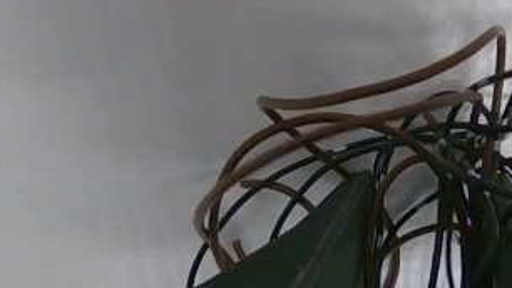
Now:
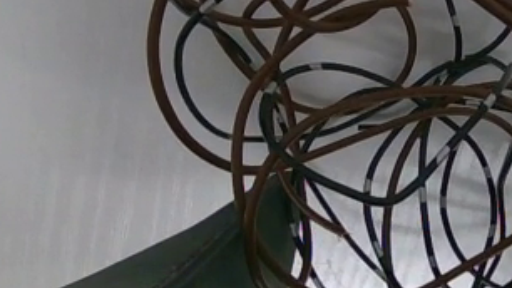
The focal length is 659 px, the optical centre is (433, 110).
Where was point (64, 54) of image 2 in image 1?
out of view
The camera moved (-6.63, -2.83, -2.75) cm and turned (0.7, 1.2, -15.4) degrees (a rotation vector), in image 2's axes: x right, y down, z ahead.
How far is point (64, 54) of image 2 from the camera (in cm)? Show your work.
Match in image 1: out of view, so can't triangulate
Depth by eye ≈ 13.9 cm
